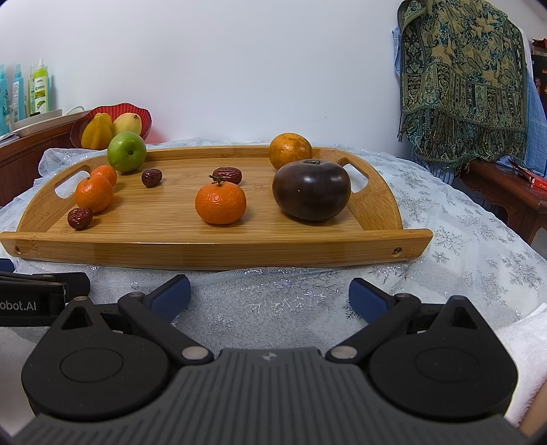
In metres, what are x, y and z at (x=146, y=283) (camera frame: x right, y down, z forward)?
(-0.081, 0.042, 0.149)

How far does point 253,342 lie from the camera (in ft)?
0.409

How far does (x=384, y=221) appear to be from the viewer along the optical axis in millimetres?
188

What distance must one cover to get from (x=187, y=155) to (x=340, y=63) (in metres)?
0.521

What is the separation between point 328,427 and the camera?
0.034 meters

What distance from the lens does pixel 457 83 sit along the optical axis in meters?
0.503

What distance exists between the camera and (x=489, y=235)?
8.85 inches

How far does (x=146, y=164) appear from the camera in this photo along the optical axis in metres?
0.347

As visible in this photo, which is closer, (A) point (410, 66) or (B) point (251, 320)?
(B) point (251, 320)

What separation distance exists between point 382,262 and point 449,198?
24.0 cm

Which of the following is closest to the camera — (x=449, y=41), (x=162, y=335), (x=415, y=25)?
(x=162, y=335)

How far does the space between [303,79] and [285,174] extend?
551mm

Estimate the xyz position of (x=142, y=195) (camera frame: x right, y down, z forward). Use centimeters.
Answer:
(-13.9, -2.5, 25.0)

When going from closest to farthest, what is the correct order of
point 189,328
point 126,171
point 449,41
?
point 189,328
point 126,171
point 449,41

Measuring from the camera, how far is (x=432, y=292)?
150 millimetres

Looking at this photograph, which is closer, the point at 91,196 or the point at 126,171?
the point at 91,196

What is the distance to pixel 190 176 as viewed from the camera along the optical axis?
299mm

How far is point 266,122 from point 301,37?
0.269 metres

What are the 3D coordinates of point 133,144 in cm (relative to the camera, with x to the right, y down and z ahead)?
(-18.3, -9.9, 29.6)

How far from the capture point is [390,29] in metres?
0.538

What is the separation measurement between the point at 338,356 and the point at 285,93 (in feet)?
2.282

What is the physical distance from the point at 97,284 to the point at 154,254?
2.00 inches

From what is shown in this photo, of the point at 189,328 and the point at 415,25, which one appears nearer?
the point at 189,328
